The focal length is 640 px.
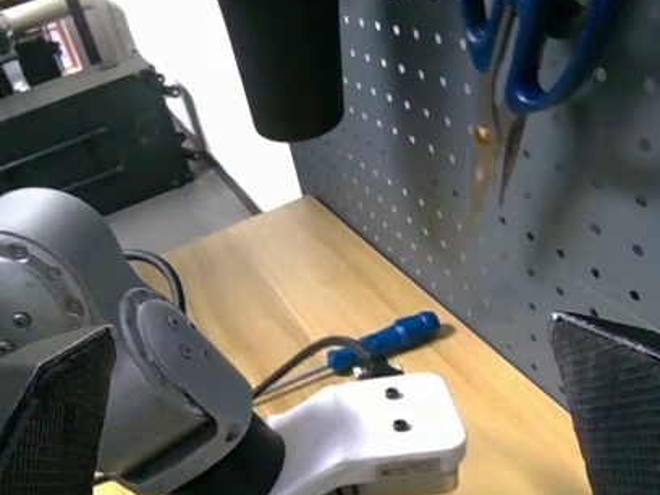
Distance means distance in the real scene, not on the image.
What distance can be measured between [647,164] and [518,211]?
99mm

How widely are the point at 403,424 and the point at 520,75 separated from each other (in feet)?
0.493

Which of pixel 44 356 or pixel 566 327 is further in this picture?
pixel 566 327

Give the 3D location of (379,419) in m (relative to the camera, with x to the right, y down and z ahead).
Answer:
(0.019, 0.068, 0.248)

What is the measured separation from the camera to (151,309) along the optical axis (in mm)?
216

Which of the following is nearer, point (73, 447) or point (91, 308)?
point (73, 447)

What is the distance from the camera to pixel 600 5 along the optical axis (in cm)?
23.8

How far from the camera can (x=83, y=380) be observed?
8.5cm

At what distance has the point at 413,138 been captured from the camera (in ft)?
1.459

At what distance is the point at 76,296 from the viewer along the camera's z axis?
7.77 inches

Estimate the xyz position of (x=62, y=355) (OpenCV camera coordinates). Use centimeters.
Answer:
(-3.5, 1.4, 8.1)

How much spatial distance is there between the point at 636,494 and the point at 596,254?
0.826 ft

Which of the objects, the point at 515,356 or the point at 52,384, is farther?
the point at 515,356

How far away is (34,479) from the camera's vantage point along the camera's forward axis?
6.7 centimetres

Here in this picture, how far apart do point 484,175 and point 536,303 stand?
0.081 m

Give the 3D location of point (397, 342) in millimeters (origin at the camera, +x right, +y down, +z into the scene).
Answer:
(49, 69, 466)

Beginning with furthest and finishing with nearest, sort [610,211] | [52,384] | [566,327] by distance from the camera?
[610,211] → [566,327] → [52,384]

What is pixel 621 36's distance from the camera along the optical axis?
0.250m

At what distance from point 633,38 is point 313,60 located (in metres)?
0.185

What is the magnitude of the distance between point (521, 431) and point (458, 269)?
0.125 meters

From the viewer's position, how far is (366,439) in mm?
241

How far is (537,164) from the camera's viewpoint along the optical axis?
327 mm

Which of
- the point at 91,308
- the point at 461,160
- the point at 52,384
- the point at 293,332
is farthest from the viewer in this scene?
the point at 293,332
